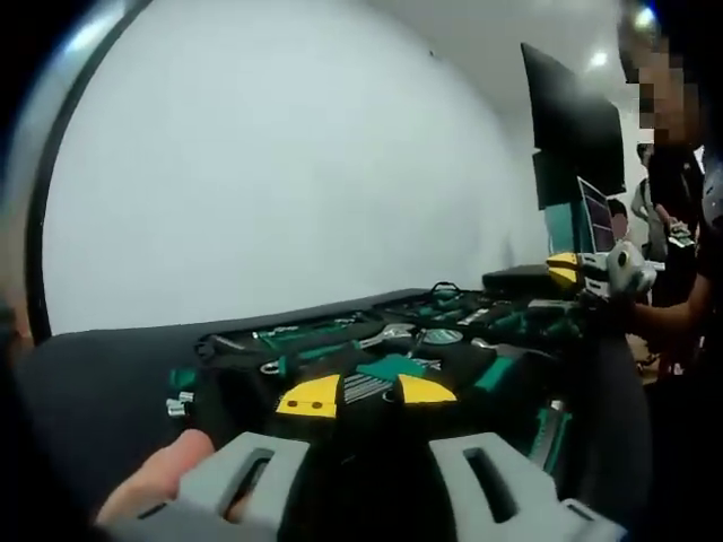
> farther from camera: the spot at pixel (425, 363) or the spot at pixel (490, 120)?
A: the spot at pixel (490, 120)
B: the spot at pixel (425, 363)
A
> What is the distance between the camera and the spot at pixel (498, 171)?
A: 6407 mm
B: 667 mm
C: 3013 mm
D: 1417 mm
D
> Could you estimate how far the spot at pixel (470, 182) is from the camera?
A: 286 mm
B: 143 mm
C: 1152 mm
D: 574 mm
C
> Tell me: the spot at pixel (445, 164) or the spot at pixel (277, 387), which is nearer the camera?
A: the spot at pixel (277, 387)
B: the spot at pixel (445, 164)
A
